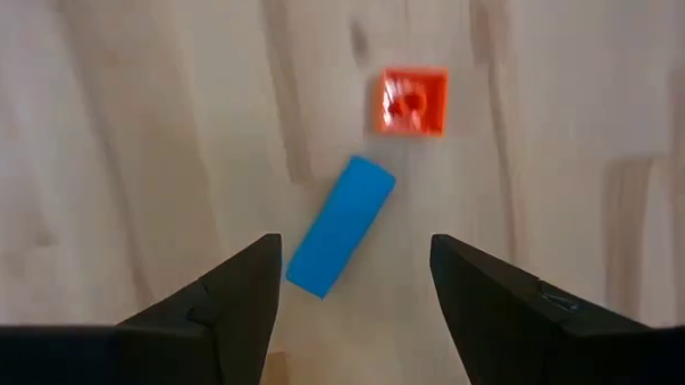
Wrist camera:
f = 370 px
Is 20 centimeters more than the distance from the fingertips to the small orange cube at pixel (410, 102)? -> Yes
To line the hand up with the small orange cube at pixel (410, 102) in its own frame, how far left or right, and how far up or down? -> Right: 3.2 centimeters / up: 3.1 centimeters
